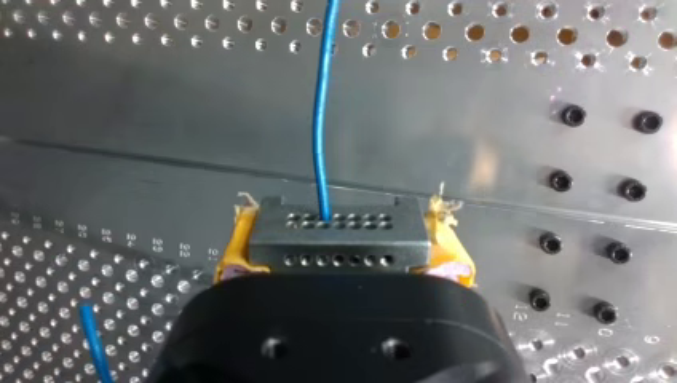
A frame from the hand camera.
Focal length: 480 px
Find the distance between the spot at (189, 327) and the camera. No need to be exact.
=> 8 cm.
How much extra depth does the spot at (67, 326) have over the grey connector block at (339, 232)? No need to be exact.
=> 23 cm.
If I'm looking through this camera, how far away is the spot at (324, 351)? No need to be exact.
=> 7 cm.
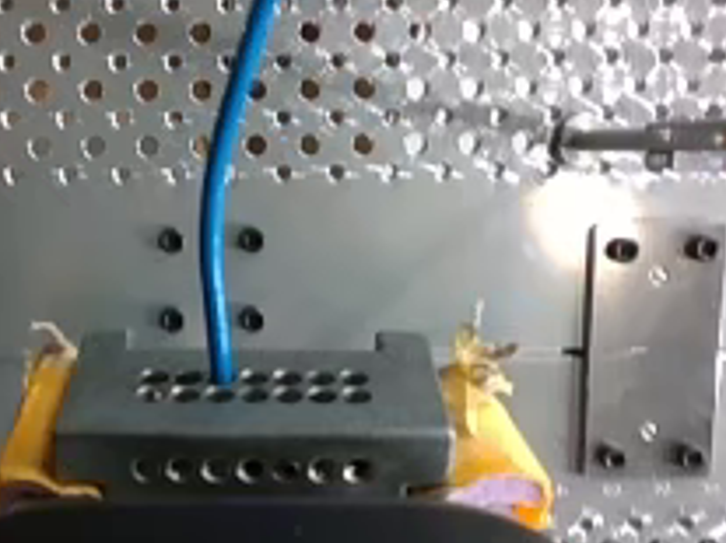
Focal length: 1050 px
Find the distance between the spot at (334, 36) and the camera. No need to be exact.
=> 39 cm.
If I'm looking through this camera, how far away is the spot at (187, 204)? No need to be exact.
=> 39 cm.
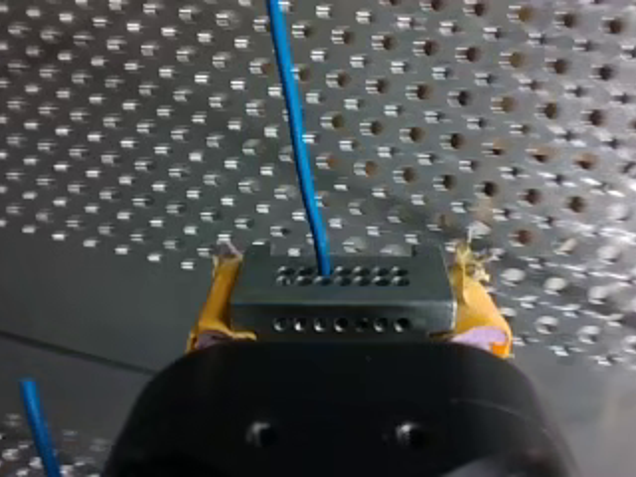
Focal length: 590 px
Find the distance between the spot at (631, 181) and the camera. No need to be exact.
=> 27 cm.
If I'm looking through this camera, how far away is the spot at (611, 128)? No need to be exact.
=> 26 cm.
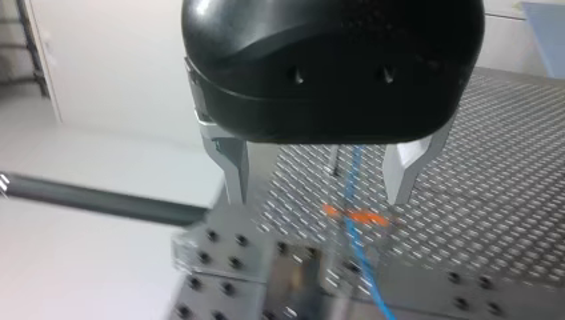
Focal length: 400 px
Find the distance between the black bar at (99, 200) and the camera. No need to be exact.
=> 48 cm.
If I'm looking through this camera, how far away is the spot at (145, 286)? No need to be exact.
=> 119 cm.
